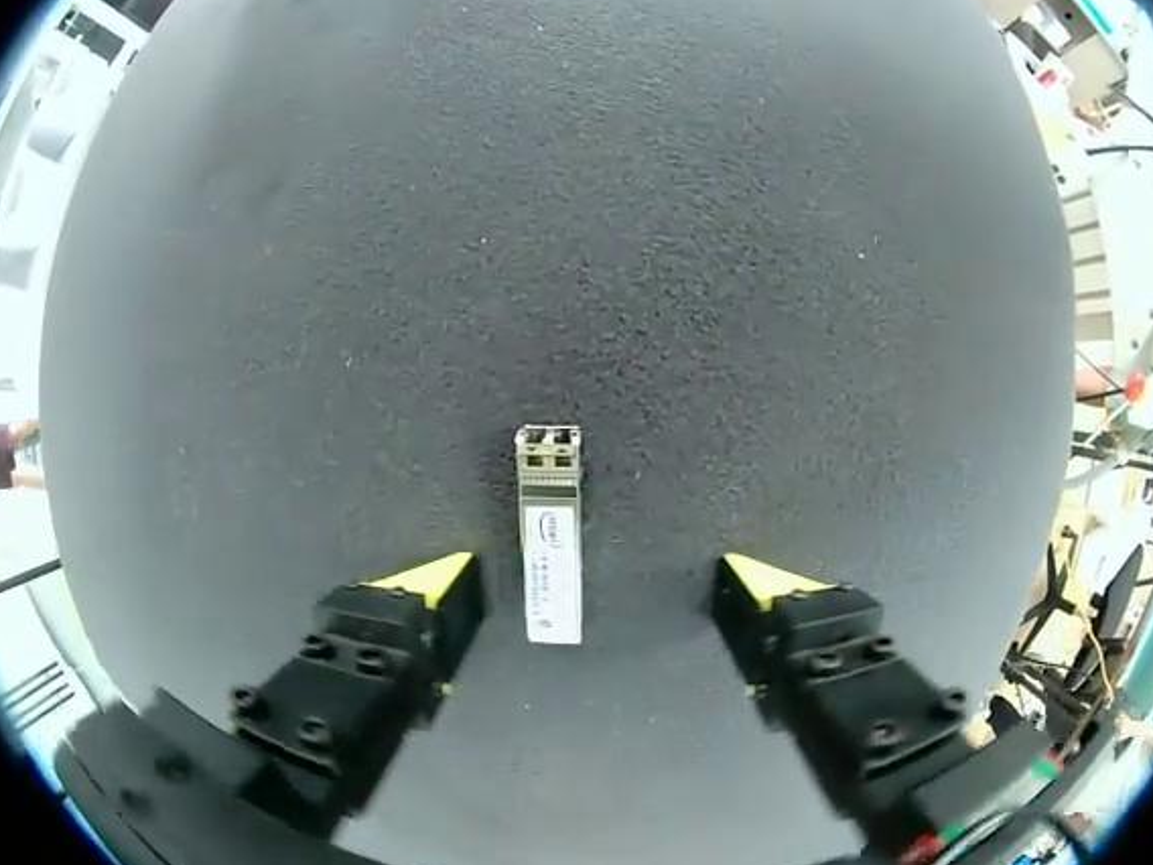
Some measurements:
**need width of the small silver optical module
Measure in m.**
0.013 metres

**Looking at this photo, what's the depth of the small silver optical module (m)?**
0.089 metres

